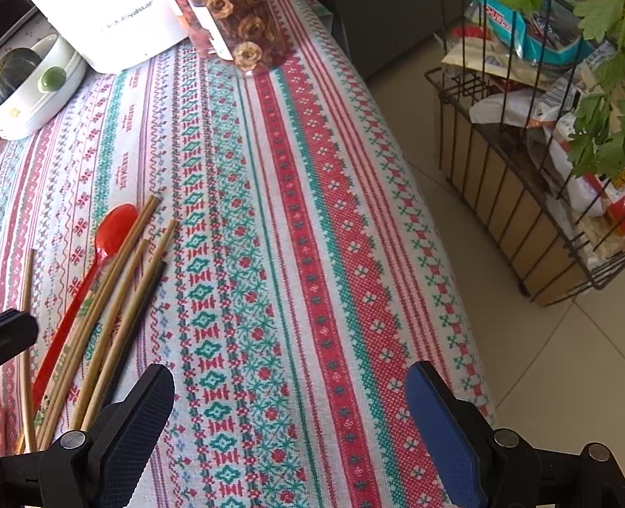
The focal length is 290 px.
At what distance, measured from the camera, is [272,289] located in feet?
0.645

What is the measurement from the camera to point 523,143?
306 mm

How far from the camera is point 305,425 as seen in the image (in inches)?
6.29

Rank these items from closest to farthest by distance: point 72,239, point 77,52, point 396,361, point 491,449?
point 491,449
point 396,361
point 72,239
point 77,52

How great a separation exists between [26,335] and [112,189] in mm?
166

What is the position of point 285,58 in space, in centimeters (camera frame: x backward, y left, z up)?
(-28.3, 2.2, 17.8)

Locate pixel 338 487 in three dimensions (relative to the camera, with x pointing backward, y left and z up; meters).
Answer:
(-0.142, -0.014, -0.112)

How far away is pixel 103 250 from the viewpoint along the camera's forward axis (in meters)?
0.230

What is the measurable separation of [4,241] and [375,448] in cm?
41.3

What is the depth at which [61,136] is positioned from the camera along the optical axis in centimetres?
32.7

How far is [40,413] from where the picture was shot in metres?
0.188

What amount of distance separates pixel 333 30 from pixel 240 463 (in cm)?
60.8

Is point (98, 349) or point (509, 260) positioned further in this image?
point (509, 260)

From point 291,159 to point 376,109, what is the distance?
80 mm

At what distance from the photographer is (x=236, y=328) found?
193mm

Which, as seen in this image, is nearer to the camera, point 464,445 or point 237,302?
point 464,445

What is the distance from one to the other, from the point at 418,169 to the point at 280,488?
51.9 cm

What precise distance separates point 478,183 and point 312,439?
1.242 ft

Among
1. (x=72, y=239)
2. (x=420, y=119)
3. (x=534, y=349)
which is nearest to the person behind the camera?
(x=72, y=239)

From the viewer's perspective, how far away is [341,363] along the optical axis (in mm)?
169

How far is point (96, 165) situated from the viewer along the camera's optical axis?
283mm

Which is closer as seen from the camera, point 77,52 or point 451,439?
point 451,439

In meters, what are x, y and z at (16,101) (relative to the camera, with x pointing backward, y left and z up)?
(-0.288, 0.361, 0.195)
